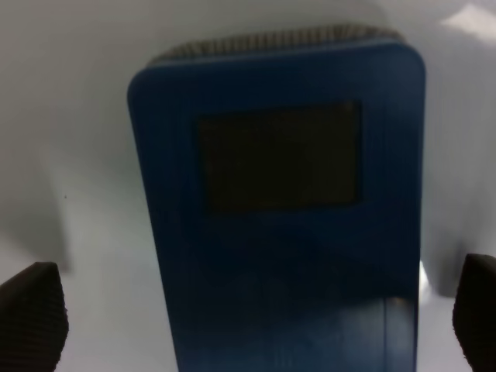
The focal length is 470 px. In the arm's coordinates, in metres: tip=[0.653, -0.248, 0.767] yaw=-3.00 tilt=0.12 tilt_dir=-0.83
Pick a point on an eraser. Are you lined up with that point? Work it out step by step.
Eraser: pixel (279, 218)
Where the gripper would land: (264, 308)
Gap right in the picture ≈ 0.002 m
Gap up in the picture ≈ 0.031 m
Picture right, in the arm's axes = (cos(yaw), sin(yaw)) = (cos(-3.00), sin(-3.00)) = (-0.990, -0.141)
Picture up, in the arm's axes = (-sin(yaw), cos(yaw)) = (0.141, -0.990)
Move = gap right × picture right + gap up × picture up = 0.002 × (-0.990, -0.141) + 0.031 × (0.141, -0.990) = (0.002, -0.031) m
Target = tip + move = (0.653, -0.248) + (0.002, -0.031) = (0.655, -0.279) m
Distance to move = √(0.002² + (-0.031)²) = 0.031 m
Lined up (within 0.02 m)? 0.031 ≥ 0.02, so no
